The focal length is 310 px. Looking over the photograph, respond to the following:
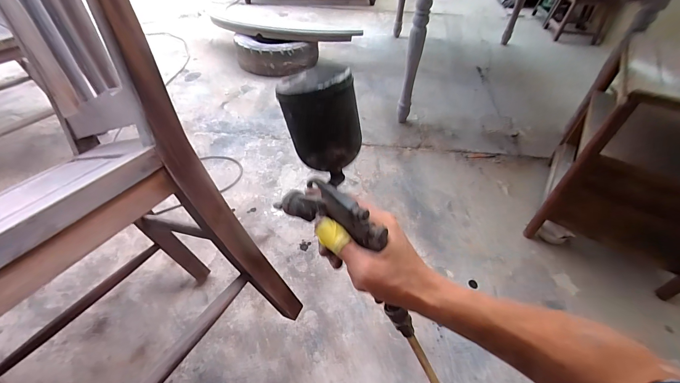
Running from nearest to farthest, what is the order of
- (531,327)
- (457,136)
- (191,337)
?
(531,327) → (191,337) → (457,136)

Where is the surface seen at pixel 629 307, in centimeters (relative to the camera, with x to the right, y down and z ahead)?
(92.2, 36.8, 97.0)

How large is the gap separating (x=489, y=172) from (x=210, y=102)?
1.48 meters

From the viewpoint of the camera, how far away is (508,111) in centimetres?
186.0

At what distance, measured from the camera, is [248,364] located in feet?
2.55

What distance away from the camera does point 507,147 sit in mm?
1545

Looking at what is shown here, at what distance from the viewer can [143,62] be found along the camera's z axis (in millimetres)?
413

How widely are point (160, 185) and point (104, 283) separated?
46.3 cm

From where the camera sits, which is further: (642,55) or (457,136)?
(457,136)

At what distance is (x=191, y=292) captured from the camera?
35.90 inches

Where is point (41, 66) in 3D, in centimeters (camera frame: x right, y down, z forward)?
(-61.1, -25.6, 62.5)

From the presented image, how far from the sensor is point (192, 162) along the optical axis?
47.7 centimetres

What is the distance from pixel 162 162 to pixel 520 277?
1.09 m

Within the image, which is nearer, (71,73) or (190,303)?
(71,73)

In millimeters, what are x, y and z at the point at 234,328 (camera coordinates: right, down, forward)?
(-291, 376, 839)

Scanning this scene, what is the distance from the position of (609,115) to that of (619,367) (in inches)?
32.58

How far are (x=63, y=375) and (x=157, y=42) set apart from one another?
6.927ft

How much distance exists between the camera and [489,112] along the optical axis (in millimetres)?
1857

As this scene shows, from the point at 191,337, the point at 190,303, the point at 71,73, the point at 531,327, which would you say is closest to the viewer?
the point at 531,327

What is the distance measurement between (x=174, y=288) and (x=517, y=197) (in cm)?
132.3

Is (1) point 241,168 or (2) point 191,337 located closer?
(2) point 191,337

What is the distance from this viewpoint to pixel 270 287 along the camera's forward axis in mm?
620

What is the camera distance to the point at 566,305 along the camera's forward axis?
37.46 inches
